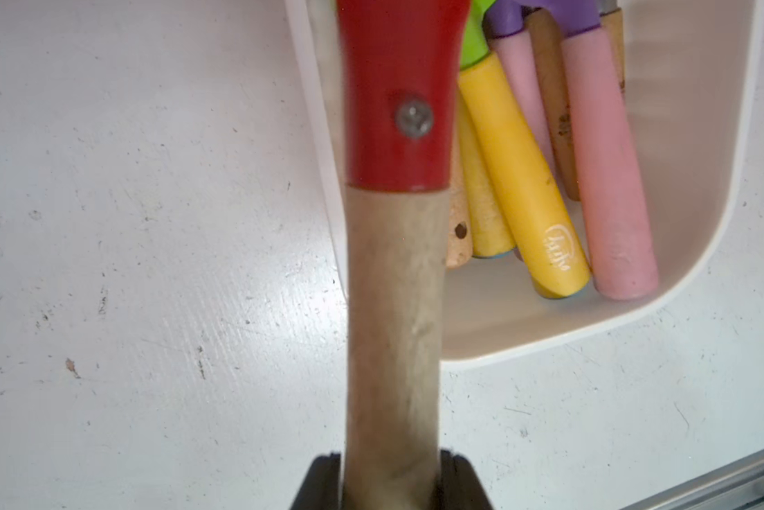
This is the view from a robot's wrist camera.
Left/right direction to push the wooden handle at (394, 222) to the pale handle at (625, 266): right.
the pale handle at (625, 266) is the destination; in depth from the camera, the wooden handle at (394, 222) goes farther
